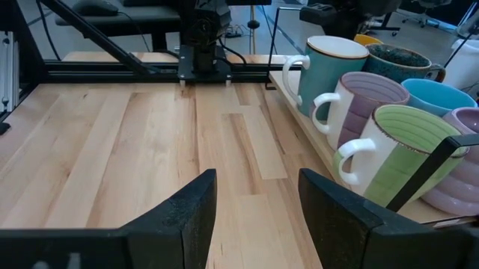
If you stood in front of the camera looking at it, would the blue-patterned white mug at [334, 57] be on your left? Answer: Yes
If the robot grabbed at the view's centre and missed the blue-patterned white mug at [334, 57], on which side of the blue-patterned white mug at [334, 57] did that attempt land, left or right? Answer: Left
Which border of the frame, left or right, lies furthest from the lilac mug at [453, 196]? Answer: Left
If the two vertical halves of the frame changed places, would the lilac mug at [453, 196] be found to the left of the centre line? Answer: Yes
